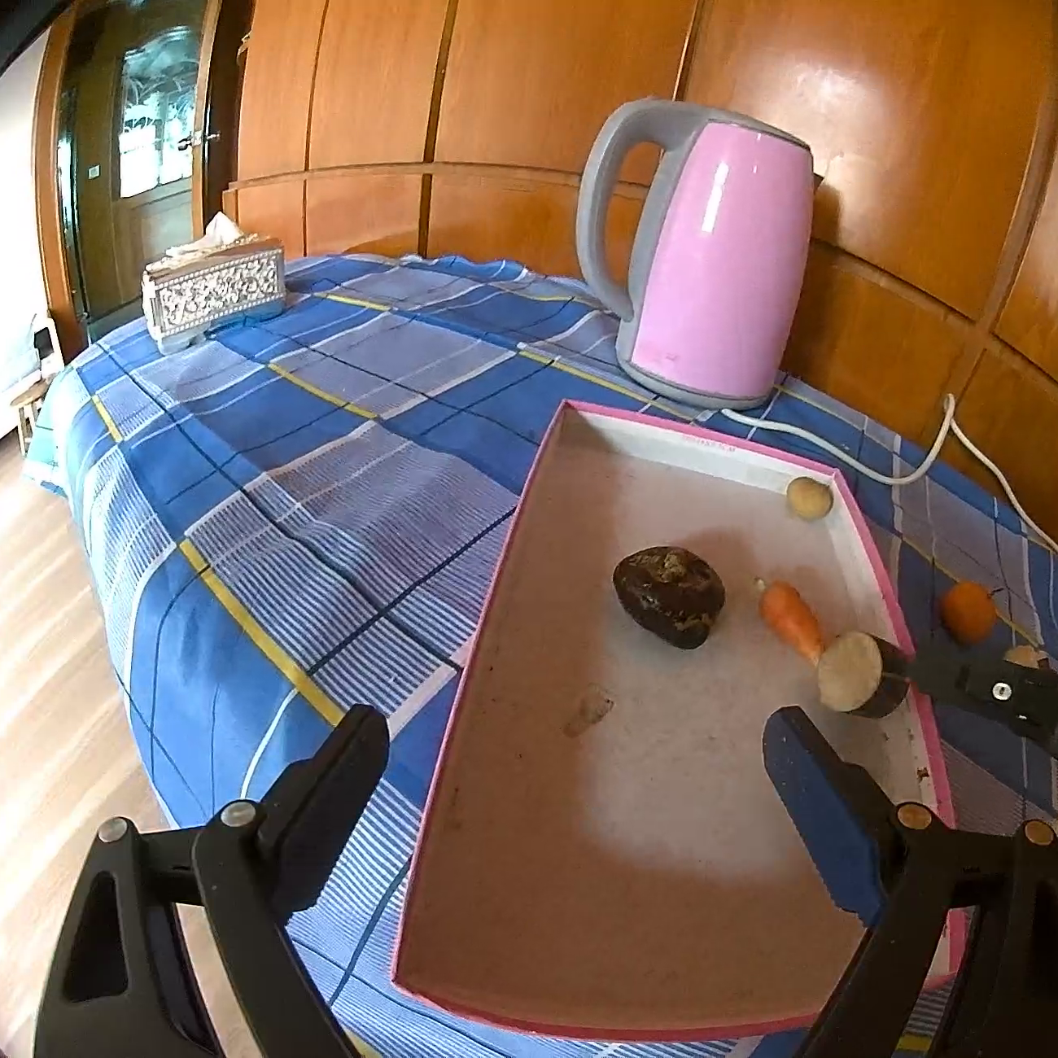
Depth of the small tan ball seen at column 809, row 497 from the viewer?
28.8 centimetres.

what is distance of the pink kettle seen at column 710, row 269 to the camera
31.0 centimetres.

What would you say the width of the dark lumpy fruit seen at column 669, row 596 is?
4.9 centimetres.

Which has more distance from the camera: the carrot seen at column 791, row 619 or the tissue box seen at column 213, row 286?
The tissue box.

